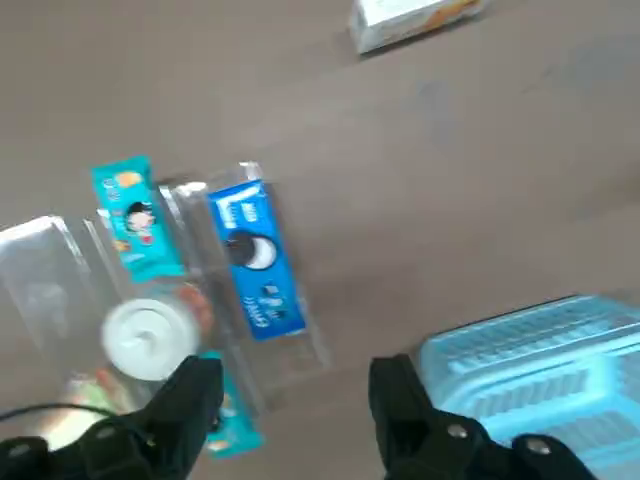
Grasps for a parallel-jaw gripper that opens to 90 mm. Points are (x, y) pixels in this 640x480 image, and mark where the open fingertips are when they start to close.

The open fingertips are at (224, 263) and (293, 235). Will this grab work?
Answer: Yes

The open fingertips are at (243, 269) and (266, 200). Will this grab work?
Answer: No

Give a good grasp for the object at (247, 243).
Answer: [[227, 268], [295, 248]]

